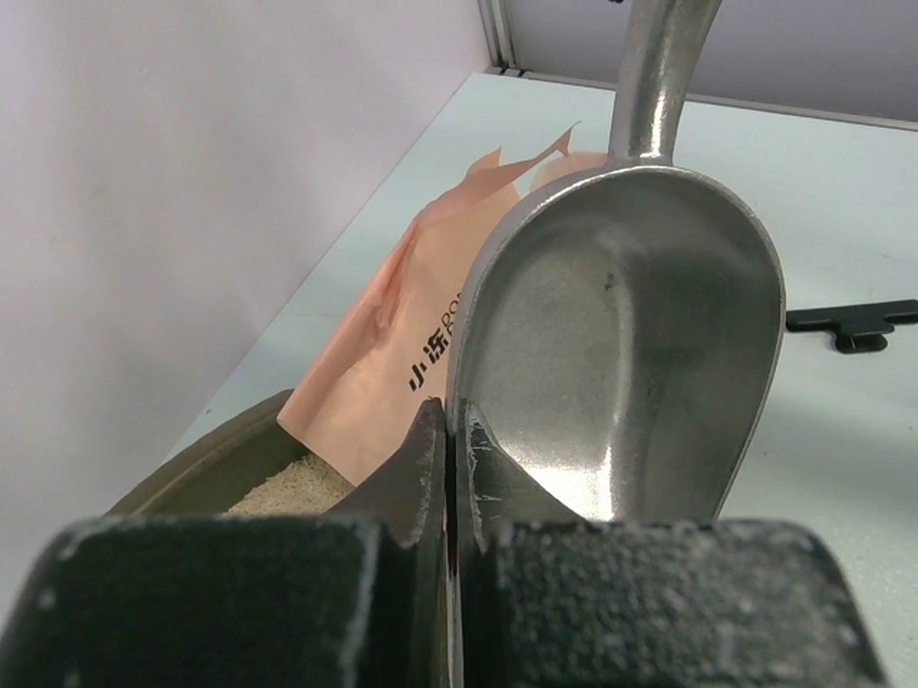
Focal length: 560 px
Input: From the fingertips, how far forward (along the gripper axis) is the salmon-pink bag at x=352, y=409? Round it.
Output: Roughly 0.05 m
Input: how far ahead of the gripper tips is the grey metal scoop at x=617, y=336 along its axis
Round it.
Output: Roughly 0.03 m
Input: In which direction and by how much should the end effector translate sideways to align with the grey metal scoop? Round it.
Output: Right by 0.05 m
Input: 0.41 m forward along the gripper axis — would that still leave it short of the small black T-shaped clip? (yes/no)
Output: No
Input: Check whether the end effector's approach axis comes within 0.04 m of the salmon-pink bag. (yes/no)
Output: No
